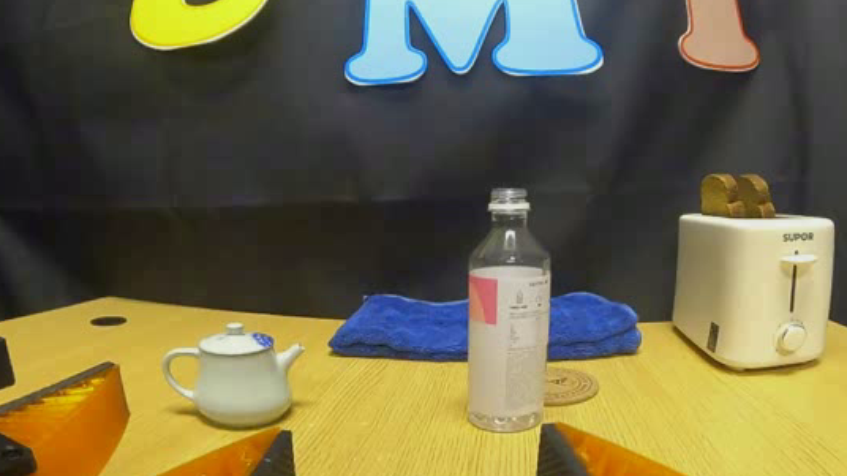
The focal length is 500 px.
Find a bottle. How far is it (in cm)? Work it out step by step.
Location: (511, 260)
Edges: (468, 309), (547, 309)
Apparent size = 547 - 468 = 79 px
Physical size ≈ 5.5 cm
Distance = focal length × physical size / apparent size = 500 × 5.5 / 79 = 34.8 cm
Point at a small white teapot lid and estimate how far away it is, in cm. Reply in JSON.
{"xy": [237, 343], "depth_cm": 34.4}
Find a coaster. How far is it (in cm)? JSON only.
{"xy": [568, 383], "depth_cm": 42.2}
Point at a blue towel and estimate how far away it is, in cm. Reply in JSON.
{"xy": [399, 328], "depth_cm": 55.4}
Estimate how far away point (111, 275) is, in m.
0.729
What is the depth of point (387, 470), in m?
0.291
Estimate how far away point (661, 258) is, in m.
0.629
